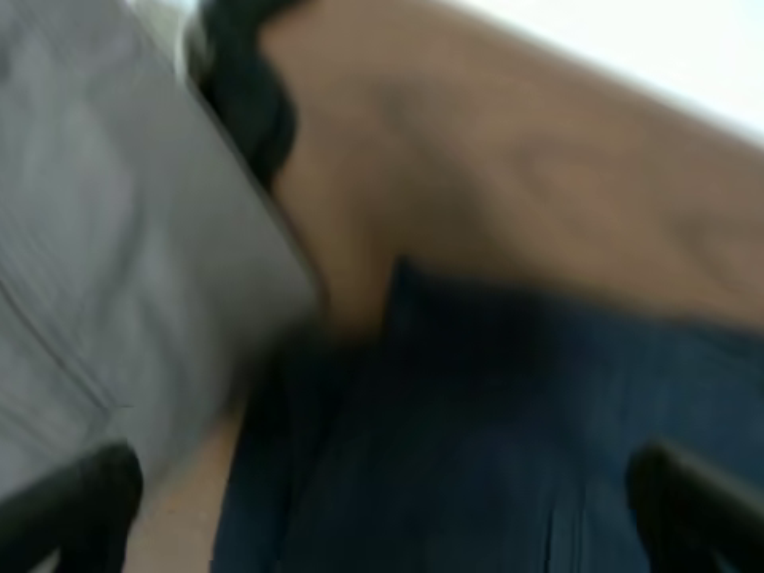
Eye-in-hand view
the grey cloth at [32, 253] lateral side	left
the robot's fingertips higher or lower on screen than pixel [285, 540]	higher
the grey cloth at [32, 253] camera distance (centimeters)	18.5
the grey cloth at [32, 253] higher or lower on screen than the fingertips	higher
